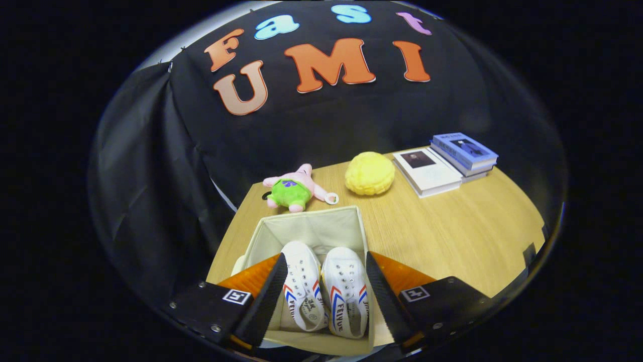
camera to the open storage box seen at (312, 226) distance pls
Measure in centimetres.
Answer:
29.4 cm
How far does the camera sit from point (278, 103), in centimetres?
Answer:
65.4 cm
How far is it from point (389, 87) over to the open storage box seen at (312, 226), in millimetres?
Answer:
741 mm
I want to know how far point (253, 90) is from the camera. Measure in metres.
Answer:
0.604 m
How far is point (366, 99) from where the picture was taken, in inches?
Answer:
24.8 in
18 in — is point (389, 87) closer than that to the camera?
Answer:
No
